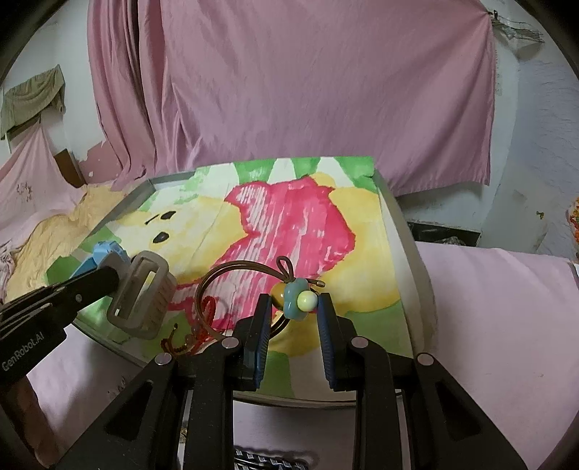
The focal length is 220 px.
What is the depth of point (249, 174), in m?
0.275
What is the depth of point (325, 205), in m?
0.235
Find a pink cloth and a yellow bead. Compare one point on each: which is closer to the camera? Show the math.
Pink cloth: at (394, 82), depth: about 59.5 cm
Yellow bead: at (276, 293), depth: about 12.5 cm
Compare the depths: 12.5 < 59.5
Closer: yellow bead
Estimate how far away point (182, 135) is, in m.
0.749
